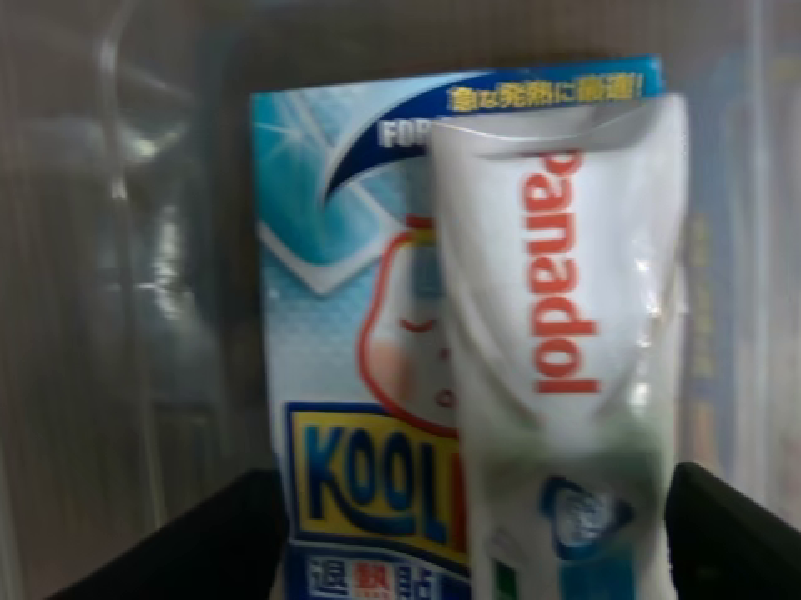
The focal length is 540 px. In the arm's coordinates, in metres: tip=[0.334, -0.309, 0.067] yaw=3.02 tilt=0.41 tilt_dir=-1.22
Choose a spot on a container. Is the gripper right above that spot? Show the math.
Container: at (97, 394)
Where the gripper would land: (471, 464)
Error right in the image ≈ -0.152 m
Error up in the image ≈ -0.011 m (measured parallel to the ground, though from here the point appears above the landing spot)
Image right, in the arm's axes = (cos(yaw), sin(yaw)) = (cos(3.02), sin(3.02)) = (-0.993, 0.121)
Image up, in the arm's axes = (-sin(yaw), cos(yaw)) = (-0.121, -0.993)
Move = error right × image right + error up × image up = -0.152 × (-0.993, 0.121) + (-0.011) × (-0.121, -0.993) = (0.152, -0.007) m
Goal = tip + move = (0.334, -0.309) + (0.152, -0.007) = (0.486, -0.316) m
Distance to move = √(0.152² + (-0.007)²) = 0.152 m
Lined up (within 0.02 m)? 0.152 ≥ 0.02, so no
